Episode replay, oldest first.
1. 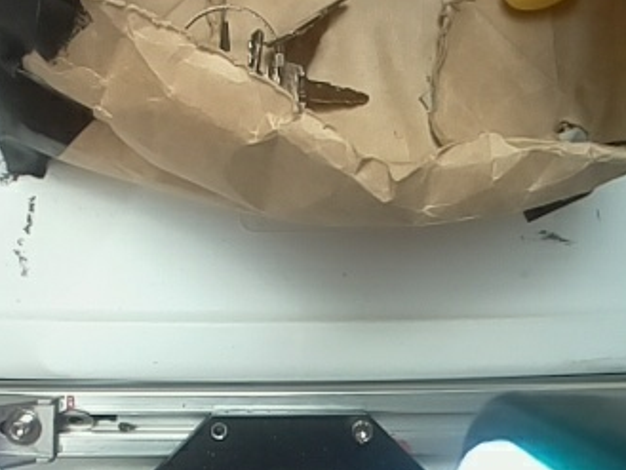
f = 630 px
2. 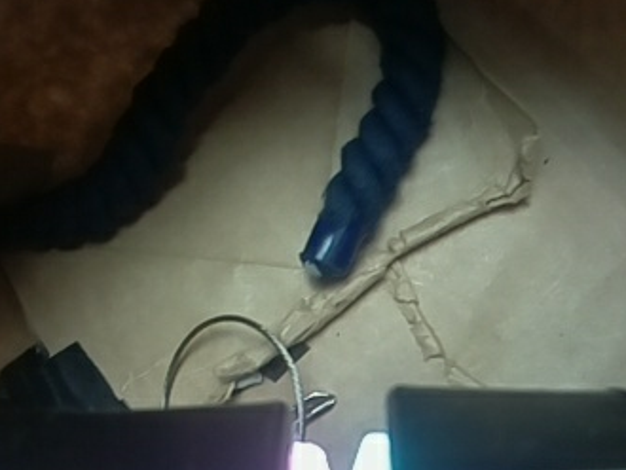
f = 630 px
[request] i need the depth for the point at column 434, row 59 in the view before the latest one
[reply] 0.30 m.
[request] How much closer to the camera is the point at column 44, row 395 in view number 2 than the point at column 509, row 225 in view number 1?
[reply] 0.12 m.
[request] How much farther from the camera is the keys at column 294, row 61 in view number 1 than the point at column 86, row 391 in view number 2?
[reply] 0.11 m.
